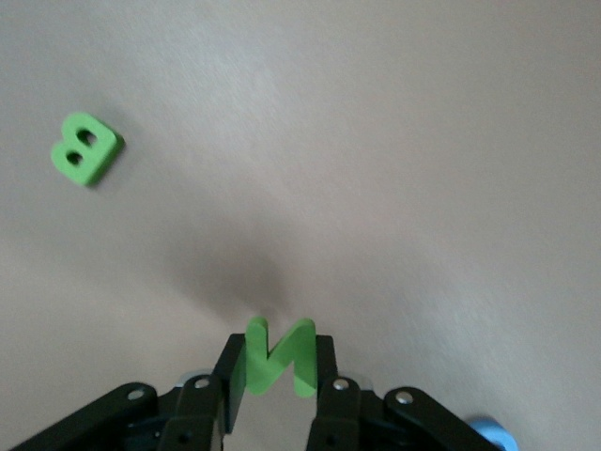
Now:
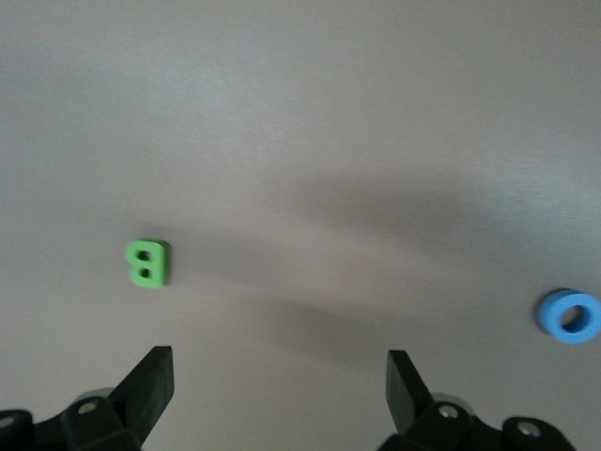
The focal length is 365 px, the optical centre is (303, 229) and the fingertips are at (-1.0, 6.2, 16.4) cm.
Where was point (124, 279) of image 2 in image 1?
[41, 149]
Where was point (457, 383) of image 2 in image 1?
out of view
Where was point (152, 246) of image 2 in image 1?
[105, 134]
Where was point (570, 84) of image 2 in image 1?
out of view
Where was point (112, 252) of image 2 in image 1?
[47, 110]
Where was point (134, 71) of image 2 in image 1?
out of view
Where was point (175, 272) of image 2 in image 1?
[110, 178]
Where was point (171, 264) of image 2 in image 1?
[112, 167]
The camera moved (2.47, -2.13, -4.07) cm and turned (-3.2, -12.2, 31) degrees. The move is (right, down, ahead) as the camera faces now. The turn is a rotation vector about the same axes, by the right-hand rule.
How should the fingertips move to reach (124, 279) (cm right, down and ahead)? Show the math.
In image 1: (41, 149)
Lens distortion: small
Corrected for the turn = (41, 149) rotated by (3.2, 12.2, -31) degrees = (133, 250)
Shift in y = 250 - 279 = -29 px
Pixels from centre = 250 - 229 = 21 px
Depth = (focal length × move down - pixels from centre × move ahead) / shift = (365 × (-2.13) - 21 × (-4.07)) / (-29) = (-777.45 - (-85.47)) / (-29) = -691.98 / (-29) = 23.9 cm
Right of the camera = (x - centre x) × depth / focal length = (124 - 303) × 23.9 / 365 = -11.7 cm
Down from the camera = (y - centre y) × depth / focal length = (279 - 229) × 23.9 / 365 = 3.3 cm
Offset = (right, down, depth) - fingertips = (-11.7, 3.3, 23.9) - (-1.0, 6.2, 16.4) = (-10.7, -2.9, 7.5) cm
Between the fingers? no
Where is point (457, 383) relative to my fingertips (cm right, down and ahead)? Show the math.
In image 1: out of view, so can't triangulate
Depth ≈ 24.3 cm
Right of the camera ≈ 10.4 cm
Down from the camera ≈ 10.4 cm
Offset = (right, down, depth) - fingertips = (10.4, 10.4, 24.3) - (-1.0, 6.2, 16.4) = (11.4, 4.2, 7.9) cm
Between the fingers? no
